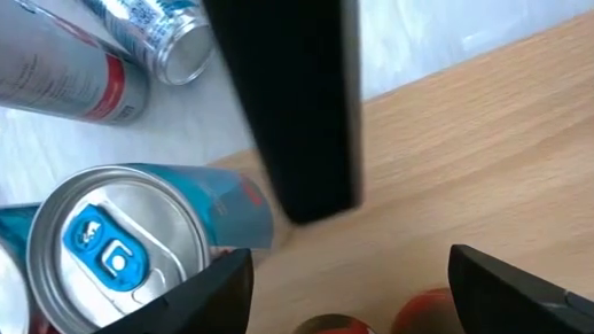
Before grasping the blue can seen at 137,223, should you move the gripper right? No.
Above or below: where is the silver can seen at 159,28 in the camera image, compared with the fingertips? Above.
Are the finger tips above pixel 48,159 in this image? No.
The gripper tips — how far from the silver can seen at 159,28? Approximately 19.7 centimetres.
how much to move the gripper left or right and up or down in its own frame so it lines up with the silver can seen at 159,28 Left 10.3 centimetres, up 7.8 centimetres.
